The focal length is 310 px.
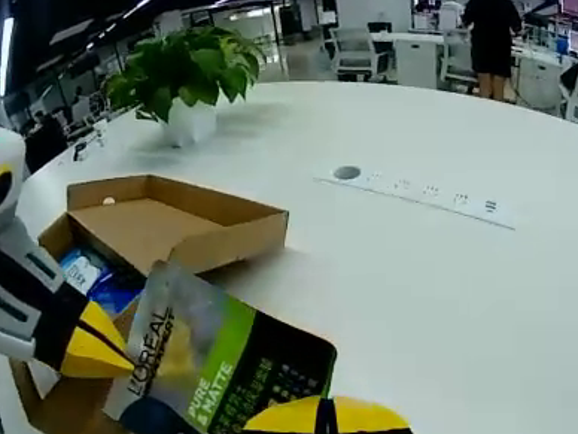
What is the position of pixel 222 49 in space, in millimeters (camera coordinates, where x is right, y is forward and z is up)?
(-155, 623, 376)

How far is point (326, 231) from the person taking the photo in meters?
0.362

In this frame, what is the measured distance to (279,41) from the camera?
5437 mm

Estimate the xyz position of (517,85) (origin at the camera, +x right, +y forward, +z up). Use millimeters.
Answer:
(1892, 2009, 1228)

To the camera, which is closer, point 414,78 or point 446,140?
point 446,140

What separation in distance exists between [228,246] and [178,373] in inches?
4.77

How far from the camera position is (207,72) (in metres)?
0.615

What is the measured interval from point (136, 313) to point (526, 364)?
0.296 metres

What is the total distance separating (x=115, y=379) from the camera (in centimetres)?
16.6

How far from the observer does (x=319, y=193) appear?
0.434 meters

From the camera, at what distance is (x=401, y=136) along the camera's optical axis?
0.554m

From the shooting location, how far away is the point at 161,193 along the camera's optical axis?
0.467 m

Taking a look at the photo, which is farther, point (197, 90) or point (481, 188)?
point (197, 90)

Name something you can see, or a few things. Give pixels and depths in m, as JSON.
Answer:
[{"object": "white table", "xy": [489, 296], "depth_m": 0.240}, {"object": "shoe box", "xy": [154, 228], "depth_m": 0.349}]

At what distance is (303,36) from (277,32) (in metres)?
0.510

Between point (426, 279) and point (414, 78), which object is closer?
point (426, 279)

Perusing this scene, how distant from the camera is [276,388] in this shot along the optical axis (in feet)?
0.451

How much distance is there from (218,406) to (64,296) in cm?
11.6
